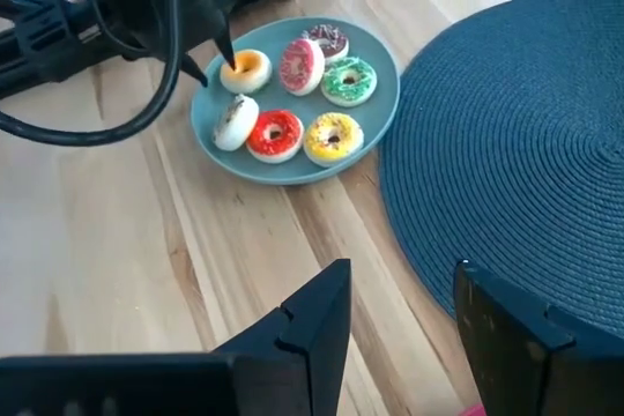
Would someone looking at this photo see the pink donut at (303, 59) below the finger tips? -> no
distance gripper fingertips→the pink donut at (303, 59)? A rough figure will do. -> 27 cm
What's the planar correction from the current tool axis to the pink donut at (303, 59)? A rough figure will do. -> 7 cm to the left; 6 cm up
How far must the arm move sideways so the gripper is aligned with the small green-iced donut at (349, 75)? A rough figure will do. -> 3 cm to the left
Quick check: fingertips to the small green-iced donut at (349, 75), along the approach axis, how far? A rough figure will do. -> 26 cm
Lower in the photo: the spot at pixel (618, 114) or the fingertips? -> the fingertips
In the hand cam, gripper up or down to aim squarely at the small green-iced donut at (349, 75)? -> up
